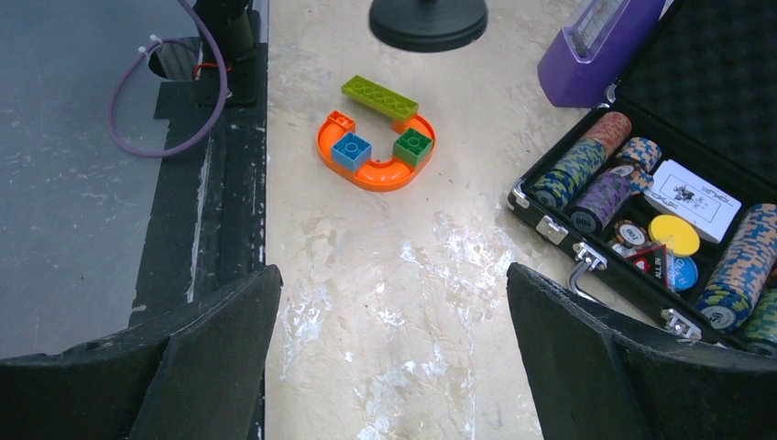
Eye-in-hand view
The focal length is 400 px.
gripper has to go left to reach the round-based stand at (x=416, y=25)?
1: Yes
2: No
2: No
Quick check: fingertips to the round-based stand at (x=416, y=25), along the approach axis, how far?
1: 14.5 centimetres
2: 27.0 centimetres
2: 27.0 centimetres
